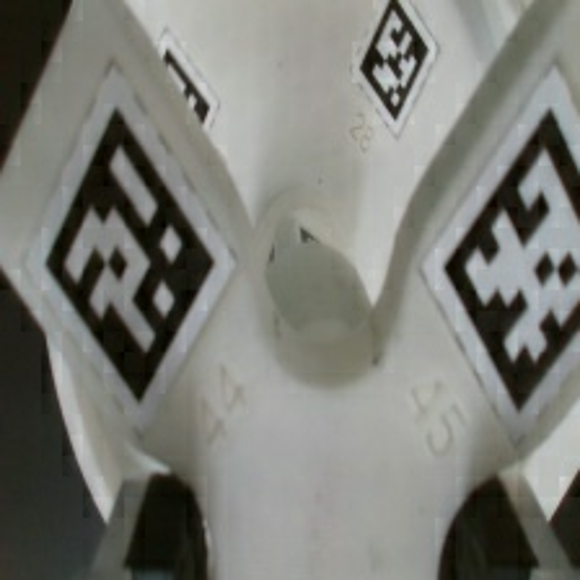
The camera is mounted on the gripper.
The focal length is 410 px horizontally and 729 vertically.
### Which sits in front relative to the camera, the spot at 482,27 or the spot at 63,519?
spot at 482,27

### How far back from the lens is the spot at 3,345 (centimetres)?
17.6

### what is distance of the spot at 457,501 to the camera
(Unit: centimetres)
6.2

